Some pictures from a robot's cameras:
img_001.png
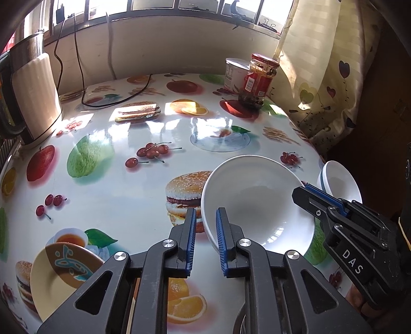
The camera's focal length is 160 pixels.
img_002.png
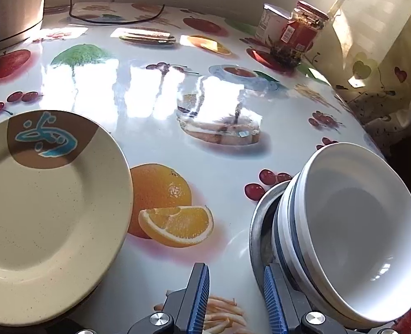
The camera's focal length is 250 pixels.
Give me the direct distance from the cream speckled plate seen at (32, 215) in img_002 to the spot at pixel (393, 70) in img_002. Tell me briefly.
Straight line: 32.4 inches.
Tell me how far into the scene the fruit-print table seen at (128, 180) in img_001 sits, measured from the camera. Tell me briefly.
Close to 7.5 inches.
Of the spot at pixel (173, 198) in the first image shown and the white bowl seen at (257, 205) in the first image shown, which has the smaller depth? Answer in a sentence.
The closer one is the white bowl seen at (257, 205) in the first image shown.
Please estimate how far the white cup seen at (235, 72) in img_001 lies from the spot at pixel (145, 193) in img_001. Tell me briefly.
Looks like 13.9 inches.
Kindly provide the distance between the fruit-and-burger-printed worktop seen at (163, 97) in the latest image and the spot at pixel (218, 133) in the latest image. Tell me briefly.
Just about 2.9 inches.
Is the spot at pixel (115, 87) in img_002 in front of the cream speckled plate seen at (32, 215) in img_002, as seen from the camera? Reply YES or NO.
NO
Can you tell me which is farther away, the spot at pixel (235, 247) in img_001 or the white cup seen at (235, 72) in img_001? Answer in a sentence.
The more distant is the white cup seen at (235, 72) in img_001.
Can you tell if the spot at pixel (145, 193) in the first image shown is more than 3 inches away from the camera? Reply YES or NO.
YES
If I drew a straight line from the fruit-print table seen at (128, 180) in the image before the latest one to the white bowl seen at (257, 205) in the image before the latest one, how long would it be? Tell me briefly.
Best guess: 6.3 inches.
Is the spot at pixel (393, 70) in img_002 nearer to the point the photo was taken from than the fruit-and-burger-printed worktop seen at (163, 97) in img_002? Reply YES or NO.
NO
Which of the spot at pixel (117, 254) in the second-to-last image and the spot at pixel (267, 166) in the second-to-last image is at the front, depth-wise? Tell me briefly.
the spot at pixel (117, 254) in the second-to-last image
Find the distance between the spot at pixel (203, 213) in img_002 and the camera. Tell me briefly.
Estimated at 7.4 inches.
